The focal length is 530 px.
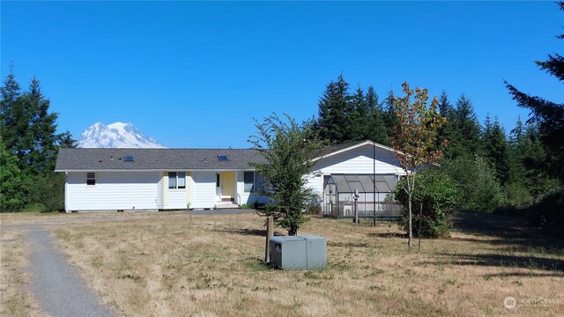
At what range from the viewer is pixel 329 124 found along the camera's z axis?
56531mm

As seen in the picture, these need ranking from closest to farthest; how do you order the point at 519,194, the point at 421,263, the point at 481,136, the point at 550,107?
the point at 421,263
the point at 550,107
the point at 519,194
the point at 481,136

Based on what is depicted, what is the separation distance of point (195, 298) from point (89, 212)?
2491 centimetres

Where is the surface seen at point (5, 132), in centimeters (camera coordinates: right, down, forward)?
(-2554, -240, 4928)

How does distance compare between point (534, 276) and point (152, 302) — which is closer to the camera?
point (152, 302)

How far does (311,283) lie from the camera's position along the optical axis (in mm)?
9852

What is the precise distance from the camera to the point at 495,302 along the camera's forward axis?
8.02 m

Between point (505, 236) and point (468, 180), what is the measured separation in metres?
13.2

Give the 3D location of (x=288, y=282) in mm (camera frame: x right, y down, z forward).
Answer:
(124, 2319, 9984)

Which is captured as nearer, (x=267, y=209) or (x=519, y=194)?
(x=267, y=209)

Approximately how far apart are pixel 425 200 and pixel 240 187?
18.6 metres

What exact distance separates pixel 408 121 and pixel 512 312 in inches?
341

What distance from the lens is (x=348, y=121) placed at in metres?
56.0

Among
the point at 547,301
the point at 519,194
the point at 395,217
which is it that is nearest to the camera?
the point at 547,301

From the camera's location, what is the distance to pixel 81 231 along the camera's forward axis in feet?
68.2

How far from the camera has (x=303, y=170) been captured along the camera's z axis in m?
17.7

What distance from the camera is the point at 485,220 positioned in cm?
2661

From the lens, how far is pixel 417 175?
19.0 meters

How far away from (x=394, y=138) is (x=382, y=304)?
838 cm

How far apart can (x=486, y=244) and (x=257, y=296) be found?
10.6m

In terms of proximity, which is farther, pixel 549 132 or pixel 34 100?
pixel 34 100

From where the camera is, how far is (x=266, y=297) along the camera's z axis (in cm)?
866

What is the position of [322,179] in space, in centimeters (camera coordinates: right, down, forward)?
(237, 122, 3152)
